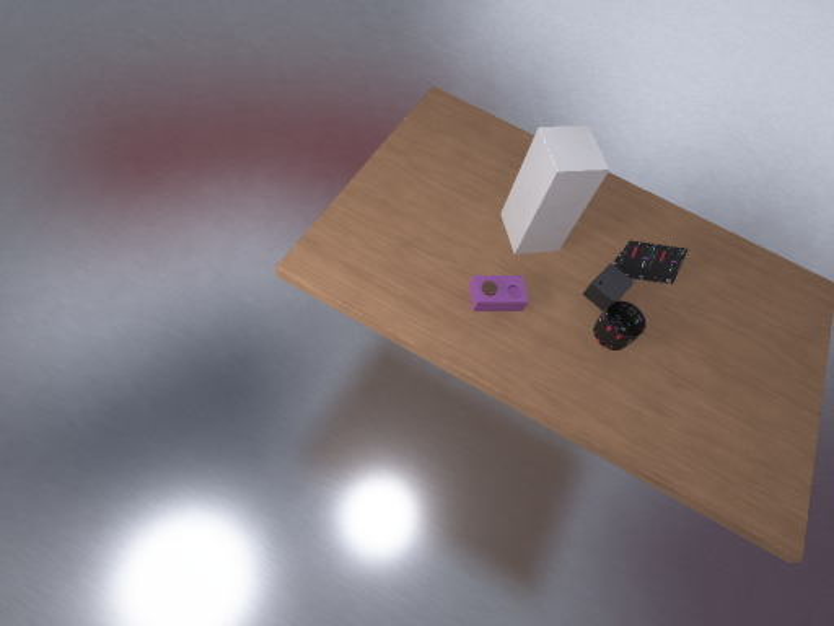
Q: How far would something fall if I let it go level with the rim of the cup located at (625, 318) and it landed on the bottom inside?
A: 4.9 cm.
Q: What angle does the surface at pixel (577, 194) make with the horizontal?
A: 90 deg.
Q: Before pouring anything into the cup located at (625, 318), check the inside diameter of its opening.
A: 6.6 cm.
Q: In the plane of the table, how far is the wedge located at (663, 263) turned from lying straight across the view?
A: 3 deg.
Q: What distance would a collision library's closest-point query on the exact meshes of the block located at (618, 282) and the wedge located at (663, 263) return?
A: 1.9 cm.
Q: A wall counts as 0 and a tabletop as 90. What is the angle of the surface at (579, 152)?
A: 90 deg.
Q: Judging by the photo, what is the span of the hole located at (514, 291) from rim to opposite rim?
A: 2.6 cm.
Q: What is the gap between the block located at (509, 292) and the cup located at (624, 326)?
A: 12.3 cm.
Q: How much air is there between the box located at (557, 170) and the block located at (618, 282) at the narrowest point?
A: 8.6 cm.
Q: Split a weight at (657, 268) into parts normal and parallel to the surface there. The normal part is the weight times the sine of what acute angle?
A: 29 deg.
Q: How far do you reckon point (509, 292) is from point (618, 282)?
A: 19.6 cm.
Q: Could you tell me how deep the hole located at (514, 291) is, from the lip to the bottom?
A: 0.6 cm.
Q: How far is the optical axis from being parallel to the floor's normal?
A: 31 deg.
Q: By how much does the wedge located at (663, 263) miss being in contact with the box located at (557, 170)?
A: 10.7 cm.
